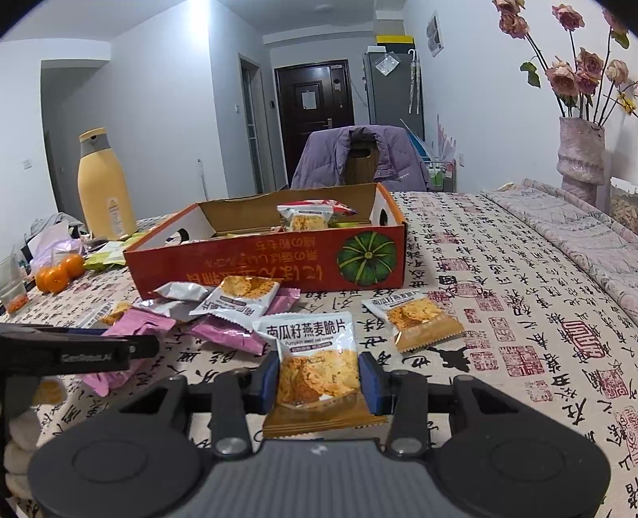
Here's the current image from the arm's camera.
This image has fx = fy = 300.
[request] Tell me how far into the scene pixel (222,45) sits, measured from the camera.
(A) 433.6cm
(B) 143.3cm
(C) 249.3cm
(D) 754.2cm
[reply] (C)
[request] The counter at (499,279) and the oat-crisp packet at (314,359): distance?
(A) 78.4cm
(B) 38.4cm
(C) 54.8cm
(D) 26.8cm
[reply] (D)
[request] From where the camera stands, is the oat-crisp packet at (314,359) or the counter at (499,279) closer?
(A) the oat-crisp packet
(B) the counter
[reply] (A)
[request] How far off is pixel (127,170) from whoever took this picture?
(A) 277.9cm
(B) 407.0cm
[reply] (A)
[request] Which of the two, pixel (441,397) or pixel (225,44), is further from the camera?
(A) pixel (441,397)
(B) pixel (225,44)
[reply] (B)
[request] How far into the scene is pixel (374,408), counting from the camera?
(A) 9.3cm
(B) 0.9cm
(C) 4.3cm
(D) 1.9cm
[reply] (A)
